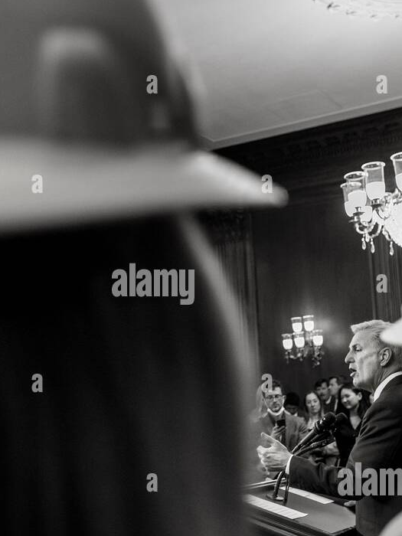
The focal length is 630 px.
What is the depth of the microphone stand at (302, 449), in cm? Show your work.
Edge pixels: (324, 432), (272, 500)
Physical size parallel to the image plane ≈ 30.1 cm
Apparent size = sqrt((324 - 272)^2 + (500 - 432)^2) = 86 px
Depth = focal length * physical size / apparent size = 630 * 30.1 / 86 = 220.5 cm
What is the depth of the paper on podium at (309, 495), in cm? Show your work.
Edge pixels: (288, 490), (333, 503)
Physical size parallel to the image plane ≈ 17.2 cm
Apparent size = sqrt((333 - 288)^2 + (503 - 490)^2) = 47 px
Depth = focal length * physical size / apparent size = 630 * 17.2 / 47 = 230.6 cm
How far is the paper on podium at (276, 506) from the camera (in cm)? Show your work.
Edge pixels: (246, 496), (304, 517)
Physical size parallel to the image plane ≈ 19.6 cm
Apparent size = sqrt((304 - 246)^2 + (517 - 496)^2) = 62 px
Depth = focal length * physical size / apparent size = 630 * 19.6 / 62 = 199.2 cm
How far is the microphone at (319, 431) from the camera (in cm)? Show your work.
Edge pixels: (339, 413), (298, 455)
Physical size parallel to the image plane ≈ 25.1 cm
Apparent size = sqrt((339 - 298)^2 + (455 - 413)^2) = 59 px
Depth = focal length * physical size / apparent size = 630 * 25.1 / 59 = 268.0 cm
